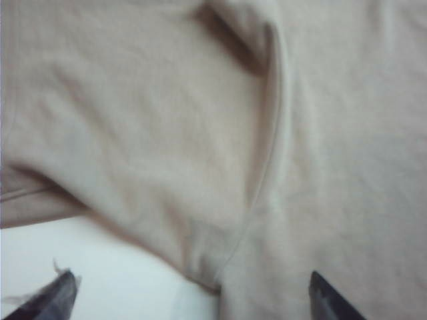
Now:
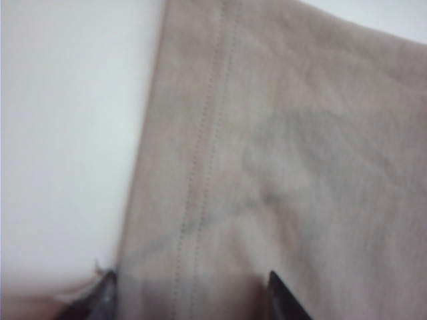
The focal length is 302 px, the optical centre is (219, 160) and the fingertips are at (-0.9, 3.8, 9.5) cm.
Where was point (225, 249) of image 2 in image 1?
[35, 107]
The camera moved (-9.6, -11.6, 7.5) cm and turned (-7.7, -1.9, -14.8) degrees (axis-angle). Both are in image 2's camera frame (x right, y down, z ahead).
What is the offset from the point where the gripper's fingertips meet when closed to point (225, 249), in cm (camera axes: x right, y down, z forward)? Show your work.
In image 1: (35, 107)
Lens distortion: small
With the camera's turn undone = (35, 107) rotated by (7.7, 1.9, 14.8) degrees = (66, 20)
Parallax in y = 20 − 249 = -229 px
Pixels from centre = 20 − 160 = -140 px
Depth = (focal length × move down − pixels from centre × move ahead) / parallax = (302 × (-11.6) − (-140) × 7.5) / (-229) = (-3503.2 − (-1050)) / (-229) = -2453.2 / (-229) = 10.7 cm
Right of the camera = (x − centre x) × depth / focal length = (225 − 219) × 10.7 / 302 = 0.2 cm
Down from the camera = (y − centre y) × depth / focal length = (249 − 160) × 10.7 / 302 = 3.2 cm
From the fingertips = (right, down, depth) − fingertips = (0.2, 3.2, 10.7) − (-0.9, 3.8, 9.5) = (1.1, -0.6, 1.2) cm
Between the fingers? maybe
